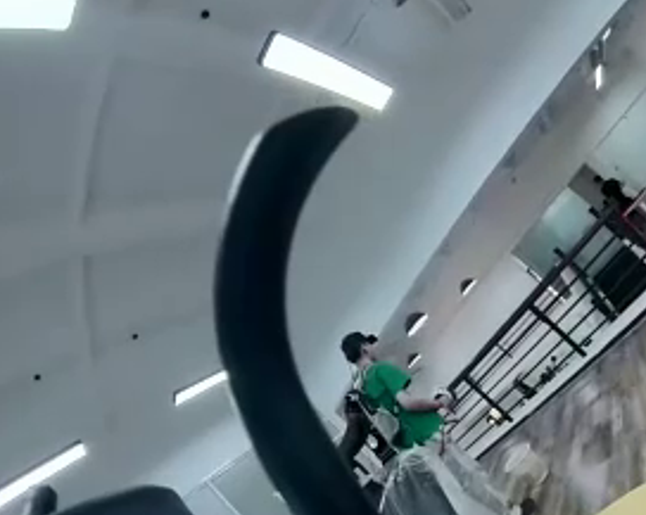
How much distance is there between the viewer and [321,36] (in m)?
2.91

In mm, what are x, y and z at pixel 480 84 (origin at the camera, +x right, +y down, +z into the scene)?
(1439, -1814, 3346)

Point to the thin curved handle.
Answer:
(283, 371)

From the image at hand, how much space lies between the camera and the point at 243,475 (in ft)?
13.18

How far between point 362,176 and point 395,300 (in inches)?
59.37

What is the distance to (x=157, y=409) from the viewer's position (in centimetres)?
460.5

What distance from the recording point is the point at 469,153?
3513mm

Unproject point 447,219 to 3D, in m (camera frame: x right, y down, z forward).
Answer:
(1.295, -0.445, 3.747)

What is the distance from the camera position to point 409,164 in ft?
12.97

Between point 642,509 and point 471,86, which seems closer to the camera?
point 642,509

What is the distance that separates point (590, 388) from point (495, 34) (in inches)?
140.26

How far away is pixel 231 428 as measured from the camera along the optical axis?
181.73 inches

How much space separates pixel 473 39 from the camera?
3.33 m

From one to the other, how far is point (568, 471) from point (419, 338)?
12.975ft

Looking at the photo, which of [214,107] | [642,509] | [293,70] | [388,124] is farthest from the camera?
[388,124]

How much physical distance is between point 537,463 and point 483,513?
1.66 meters

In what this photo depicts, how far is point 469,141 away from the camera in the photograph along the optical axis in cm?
349.9

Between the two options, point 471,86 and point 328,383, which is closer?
point 471,86
